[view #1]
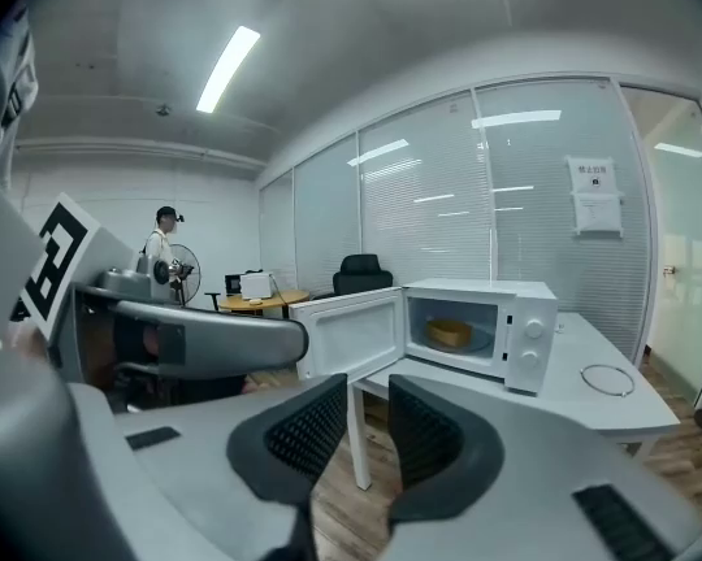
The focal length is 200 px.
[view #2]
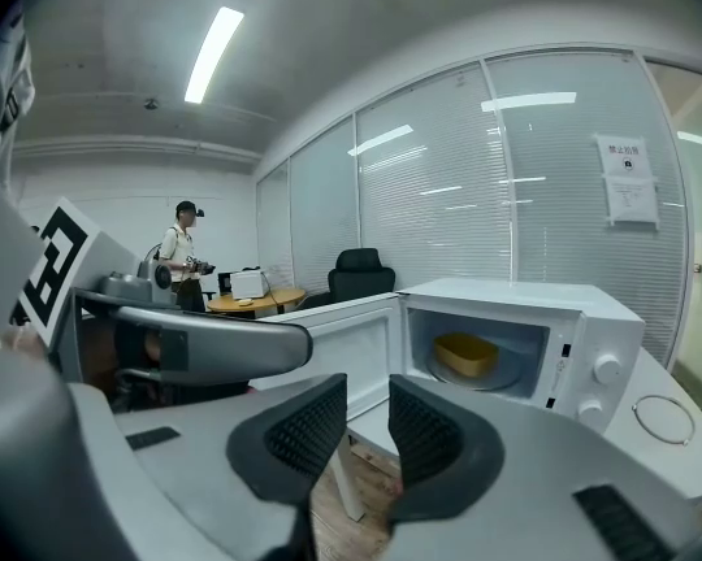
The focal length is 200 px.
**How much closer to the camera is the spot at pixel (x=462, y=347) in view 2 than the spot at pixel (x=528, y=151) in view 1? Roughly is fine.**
31 centimetres

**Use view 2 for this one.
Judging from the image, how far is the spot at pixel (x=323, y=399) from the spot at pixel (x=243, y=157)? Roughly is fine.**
approx. 352 centimetres

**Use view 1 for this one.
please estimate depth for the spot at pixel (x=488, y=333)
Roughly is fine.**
approx. 61 centimetres

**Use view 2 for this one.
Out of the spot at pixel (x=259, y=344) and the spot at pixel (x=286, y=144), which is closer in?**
the spot at pixel (x=259, y=344)

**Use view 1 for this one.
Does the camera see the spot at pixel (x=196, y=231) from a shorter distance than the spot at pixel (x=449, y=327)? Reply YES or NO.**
NO

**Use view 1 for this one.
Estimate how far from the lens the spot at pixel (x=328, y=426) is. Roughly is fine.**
approx. 9 centimetres

